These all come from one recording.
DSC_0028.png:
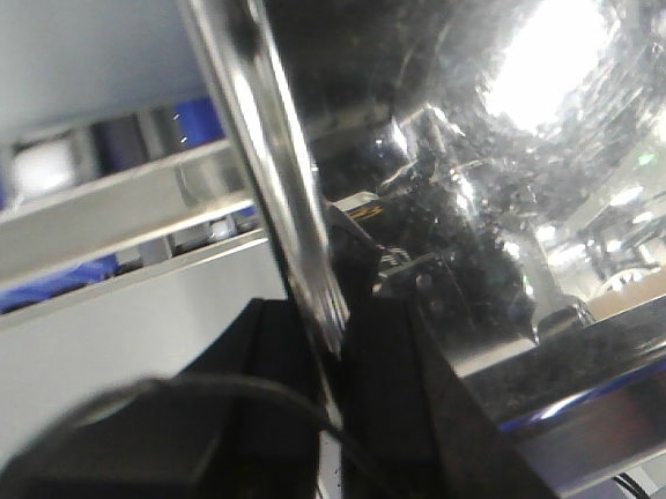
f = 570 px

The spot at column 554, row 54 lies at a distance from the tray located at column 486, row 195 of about 4 cm.
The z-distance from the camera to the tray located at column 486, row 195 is 16 cm.
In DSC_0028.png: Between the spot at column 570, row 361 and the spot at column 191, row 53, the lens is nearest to the spot at column 191, row 53.
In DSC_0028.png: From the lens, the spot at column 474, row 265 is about 17 cm away.
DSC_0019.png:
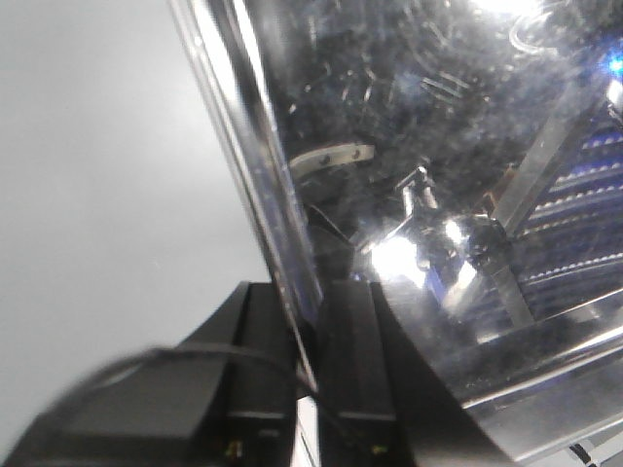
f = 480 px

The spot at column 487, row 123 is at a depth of 19 cm.
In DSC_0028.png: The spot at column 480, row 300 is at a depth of 17 cm.
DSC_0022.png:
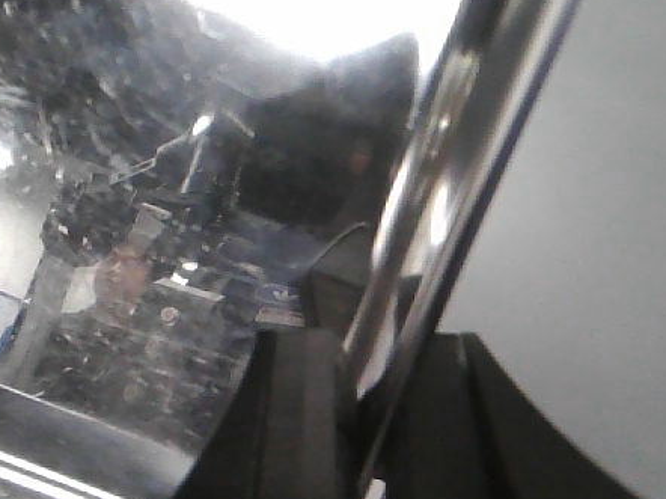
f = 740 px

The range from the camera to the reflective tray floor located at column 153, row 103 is 17 cm.
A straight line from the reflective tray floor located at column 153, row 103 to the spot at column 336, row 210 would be 5 cm long.
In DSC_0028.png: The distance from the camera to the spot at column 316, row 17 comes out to 14 cm.
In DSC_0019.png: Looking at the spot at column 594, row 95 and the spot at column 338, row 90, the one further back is the spot at column 594, row 95.
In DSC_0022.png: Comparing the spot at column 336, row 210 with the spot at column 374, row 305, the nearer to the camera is the spot at column 374, row 305.
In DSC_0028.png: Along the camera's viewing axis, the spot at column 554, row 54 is 15 cm out.
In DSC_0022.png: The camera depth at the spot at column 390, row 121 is 16 cm.
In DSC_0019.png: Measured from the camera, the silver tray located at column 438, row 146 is 19 cm away.
